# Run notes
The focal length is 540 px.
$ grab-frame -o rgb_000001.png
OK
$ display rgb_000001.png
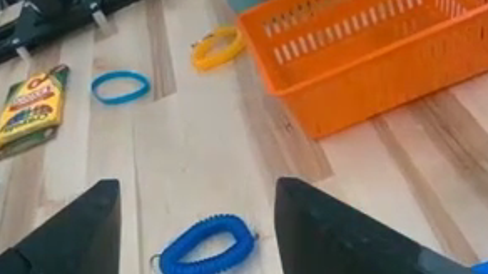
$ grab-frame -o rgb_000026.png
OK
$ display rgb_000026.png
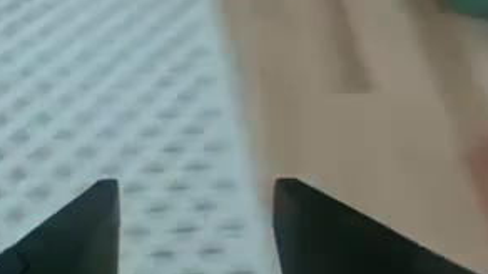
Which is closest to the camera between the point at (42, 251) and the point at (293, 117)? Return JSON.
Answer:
{"answer": "point at (42, 251)"}
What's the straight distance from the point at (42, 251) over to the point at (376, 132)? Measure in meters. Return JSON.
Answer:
{"answer_m": 0.359}
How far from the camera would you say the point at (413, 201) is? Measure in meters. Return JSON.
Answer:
{"answer_m": 0.380}
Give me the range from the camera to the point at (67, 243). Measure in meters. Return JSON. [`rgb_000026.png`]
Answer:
{"answer_m": 0.073}
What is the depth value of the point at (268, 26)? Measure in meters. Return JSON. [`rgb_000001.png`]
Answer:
{"answer_m": 0.417}
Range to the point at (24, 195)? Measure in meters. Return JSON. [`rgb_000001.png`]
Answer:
{"answer_m": 0.435}
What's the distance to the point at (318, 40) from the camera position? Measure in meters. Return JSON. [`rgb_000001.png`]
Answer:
{"answer_m": 0.430}
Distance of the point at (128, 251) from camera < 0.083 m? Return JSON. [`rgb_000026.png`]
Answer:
{"answer": false}
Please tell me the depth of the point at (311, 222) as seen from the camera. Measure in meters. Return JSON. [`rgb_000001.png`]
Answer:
{"answer_m": 0.090}
